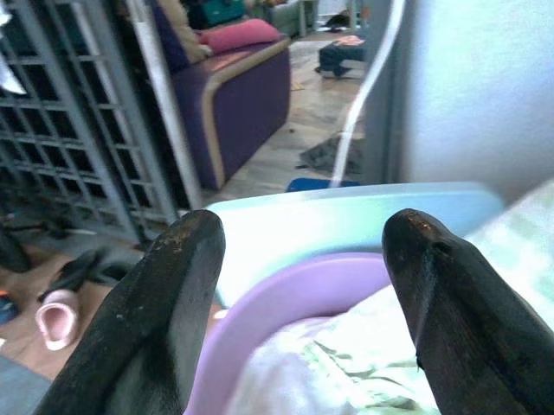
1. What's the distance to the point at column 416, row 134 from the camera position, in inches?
28.8
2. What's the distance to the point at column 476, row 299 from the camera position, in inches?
2.5
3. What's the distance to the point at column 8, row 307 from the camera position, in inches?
42.1
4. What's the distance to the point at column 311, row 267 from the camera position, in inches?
15.6
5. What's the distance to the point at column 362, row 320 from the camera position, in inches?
14.0
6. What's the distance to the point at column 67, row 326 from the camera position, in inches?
39.4
